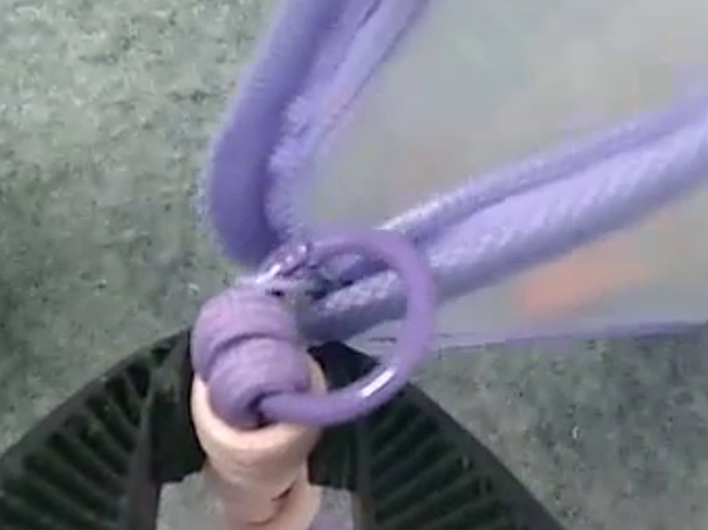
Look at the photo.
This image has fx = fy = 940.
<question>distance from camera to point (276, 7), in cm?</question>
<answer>It's 30.3 cm away.</answer>
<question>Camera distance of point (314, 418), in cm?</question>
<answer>It's roughly 11.1 cm from the lens.</answer>
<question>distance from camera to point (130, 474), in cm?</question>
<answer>Estimated at 10.1 cm.</answer>
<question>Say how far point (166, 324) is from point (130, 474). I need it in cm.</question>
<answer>My estimate is 15.2 cm.</answer>
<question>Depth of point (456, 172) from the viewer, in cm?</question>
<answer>I'd say 28.6 cm.</answer>
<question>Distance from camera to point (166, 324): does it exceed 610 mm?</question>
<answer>No.</answer>
